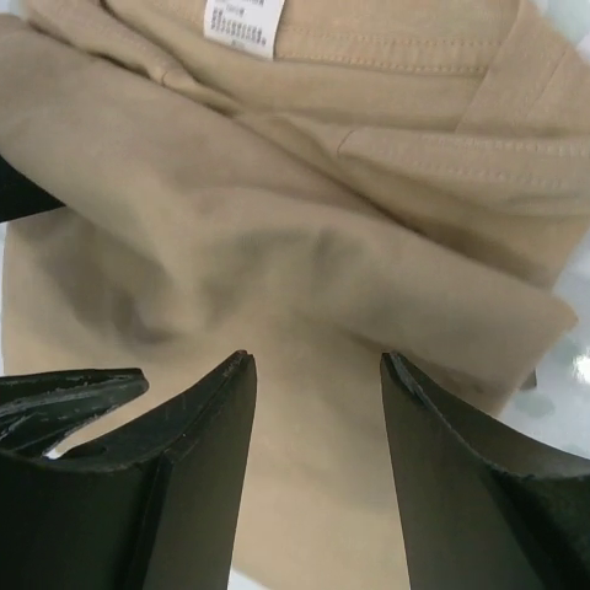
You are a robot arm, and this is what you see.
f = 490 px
The tan cloth at [250, 224] vs the label at [243, 25], closer to tool tip?
(a) the label
(b) the tan cloth
(b) the tan cloth
